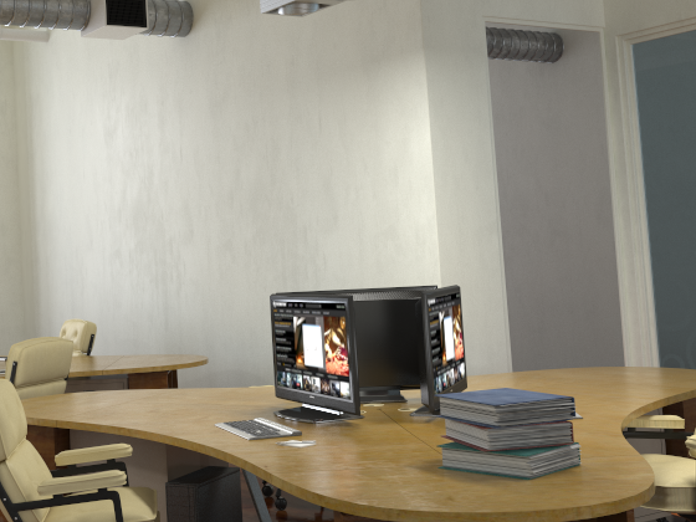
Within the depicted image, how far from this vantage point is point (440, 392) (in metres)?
4.99

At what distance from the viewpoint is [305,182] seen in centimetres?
827

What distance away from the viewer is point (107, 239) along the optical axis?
10830 millimetres

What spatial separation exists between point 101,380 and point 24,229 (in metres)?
4.99

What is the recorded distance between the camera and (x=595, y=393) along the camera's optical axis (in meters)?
5.67

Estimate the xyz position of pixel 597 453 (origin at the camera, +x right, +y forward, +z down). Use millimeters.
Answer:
(837, 4062, 653)

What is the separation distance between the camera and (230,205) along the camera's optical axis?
29.7 ft

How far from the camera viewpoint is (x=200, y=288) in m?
9.48

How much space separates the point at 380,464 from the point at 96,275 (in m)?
7.61

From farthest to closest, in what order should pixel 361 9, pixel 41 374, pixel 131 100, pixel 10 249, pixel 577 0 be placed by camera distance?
pixel 10 249 → pixel 131 100 → pixel 577 0 → pixel 361 9 → pixel 41 374

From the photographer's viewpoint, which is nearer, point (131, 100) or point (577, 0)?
point (577, 0)

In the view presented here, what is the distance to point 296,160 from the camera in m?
8.34

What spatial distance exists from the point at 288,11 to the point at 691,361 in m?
3.85

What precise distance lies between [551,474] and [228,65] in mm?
5981

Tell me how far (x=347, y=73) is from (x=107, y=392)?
2.90 m

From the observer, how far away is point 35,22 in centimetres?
854

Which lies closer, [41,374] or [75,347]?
[41,374]

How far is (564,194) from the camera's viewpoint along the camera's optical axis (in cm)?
1246

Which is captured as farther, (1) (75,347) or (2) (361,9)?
(1) (75,347)

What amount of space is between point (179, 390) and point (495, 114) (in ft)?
25.3

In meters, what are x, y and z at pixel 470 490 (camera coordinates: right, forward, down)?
(0.35, 3.48, 0.68)

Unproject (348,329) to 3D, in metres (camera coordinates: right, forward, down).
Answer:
(-0.01, 4.80, 0.29)

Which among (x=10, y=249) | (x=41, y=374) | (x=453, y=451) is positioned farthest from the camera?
(x=10, y=249)
